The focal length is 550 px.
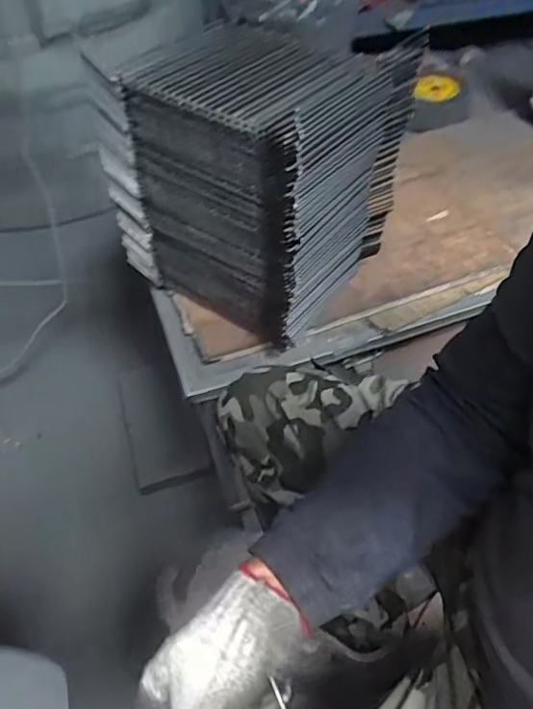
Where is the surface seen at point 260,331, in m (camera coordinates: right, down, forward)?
(-0.008, -0.030, 0.738)

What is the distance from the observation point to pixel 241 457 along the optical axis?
63.5 cm

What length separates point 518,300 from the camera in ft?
1.27

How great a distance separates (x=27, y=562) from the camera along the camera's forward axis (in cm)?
98.0

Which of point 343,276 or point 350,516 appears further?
point 343,276

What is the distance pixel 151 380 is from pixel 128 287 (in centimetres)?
22.3

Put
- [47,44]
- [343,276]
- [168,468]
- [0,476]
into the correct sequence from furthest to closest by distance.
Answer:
1. [47,44]
2. [0,476]
3. [168,468]
4. [343,276]

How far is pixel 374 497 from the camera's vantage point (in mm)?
420

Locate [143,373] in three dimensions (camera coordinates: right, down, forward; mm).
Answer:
(-265, 40, 1191)

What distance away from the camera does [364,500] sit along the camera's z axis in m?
0.42

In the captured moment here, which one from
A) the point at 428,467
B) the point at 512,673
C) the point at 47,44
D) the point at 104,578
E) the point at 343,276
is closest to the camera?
the point at 512,673

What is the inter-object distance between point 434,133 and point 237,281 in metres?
0.67

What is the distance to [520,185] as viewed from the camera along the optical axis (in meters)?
0.95

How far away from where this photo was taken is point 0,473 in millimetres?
1216

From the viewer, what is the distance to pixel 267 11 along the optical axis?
1.99m

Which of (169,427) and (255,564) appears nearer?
(255,564)

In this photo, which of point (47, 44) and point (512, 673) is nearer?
point (512, 673)

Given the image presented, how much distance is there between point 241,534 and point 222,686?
0.71 metres

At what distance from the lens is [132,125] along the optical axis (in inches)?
24.09

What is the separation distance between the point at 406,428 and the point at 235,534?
684mm

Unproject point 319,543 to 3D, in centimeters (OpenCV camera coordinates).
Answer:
(3.9, 13.8, 40.4)

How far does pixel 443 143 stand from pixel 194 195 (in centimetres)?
66.6

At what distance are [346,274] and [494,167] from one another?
43.8 centimetres
